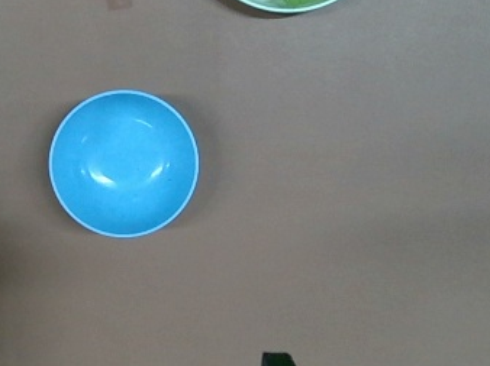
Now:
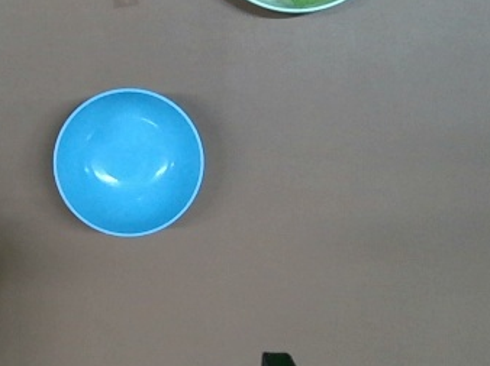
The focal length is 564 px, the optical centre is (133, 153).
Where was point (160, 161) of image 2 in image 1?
[155, 162]
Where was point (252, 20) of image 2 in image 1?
[246, 21]
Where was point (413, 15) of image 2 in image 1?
[406, 13]
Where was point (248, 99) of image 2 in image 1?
[243, 99]
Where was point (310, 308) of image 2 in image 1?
[308, 307]
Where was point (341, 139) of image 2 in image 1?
[336, 138]
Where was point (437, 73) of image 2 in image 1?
[430, 71]
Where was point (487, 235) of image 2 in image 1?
[484, 232]
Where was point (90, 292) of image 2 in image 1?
[88, 294]
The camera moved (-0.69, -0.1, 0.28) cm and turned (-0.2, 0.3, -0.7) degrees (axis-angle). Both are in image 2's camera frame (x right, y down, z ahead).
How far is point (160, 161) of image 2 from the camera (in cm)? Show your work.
Match in image 1: (155, 162)
Lens distortion: small
Without the rotation = (155, 162) rotated by (0.2, -0.3, 0.7) degrees = (152, 160)
Shift in x = 152 − 160 = -8 px, too small to triangulate
Estimated depth ≈ 54.1 cm
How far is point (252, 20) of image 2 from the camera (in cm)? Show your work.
Match in image 1: (246, 21)
Lens distortion: small
Without the rotation = (246, 21) rotated by (0.2, -0.3, 0.7) degrees = (245, 20)
Shift in x = 245 − 252 = -7 px, too small to triangulate
Estimated depth ≈ 54.2 cm
